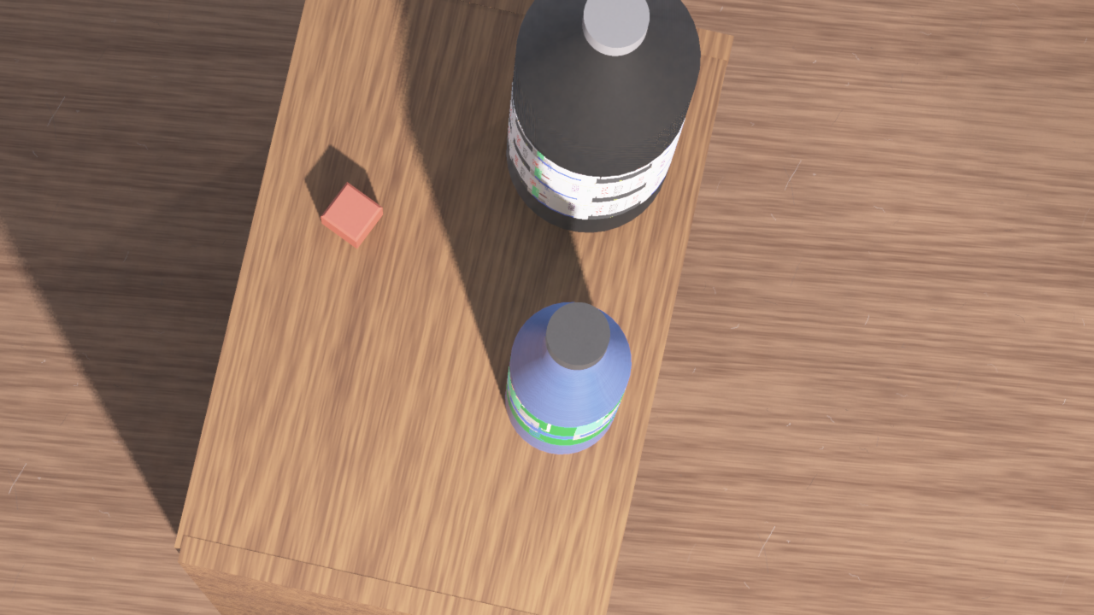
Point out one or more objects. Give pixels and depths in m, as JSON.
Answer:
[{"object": "bottle", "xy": [567, 377], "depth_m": 1.719}]

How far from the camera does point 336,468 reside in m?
1.899

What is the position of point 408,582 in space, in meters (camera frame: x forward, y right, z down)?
(1.891, -0.073, 0.145)

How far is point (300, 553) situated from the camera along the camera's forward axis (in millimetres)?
1892

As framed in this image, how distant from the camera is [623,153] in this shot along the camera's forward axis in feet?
5.628

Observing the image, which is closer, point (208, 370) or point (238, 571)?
point (238, 571)

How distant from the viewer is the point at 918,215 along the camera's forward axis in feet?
7.654

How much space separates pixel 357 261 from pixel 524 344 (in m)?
0.188

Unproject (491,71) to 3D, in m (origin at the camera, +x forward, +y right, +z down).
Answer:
(1.936, -0.030, -0.128)

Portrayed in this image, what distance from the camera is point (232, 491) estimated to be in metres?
1.896

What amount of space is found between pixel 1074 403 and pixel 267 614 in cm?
54.7

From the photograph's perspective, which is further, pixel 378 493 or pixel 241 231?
pixel 241 231

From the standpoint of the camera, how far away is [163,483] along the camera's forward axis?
2.291m

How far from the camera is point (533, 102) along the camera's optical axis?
66.67 inches

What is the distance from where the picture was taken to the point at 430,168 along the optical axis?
192.6 centimetres

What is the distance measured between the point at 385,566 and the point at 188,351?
1.479ft

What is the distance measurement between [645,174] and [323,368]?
224 millimetres

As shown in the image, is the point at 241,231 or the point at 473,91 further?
the point at 241,231
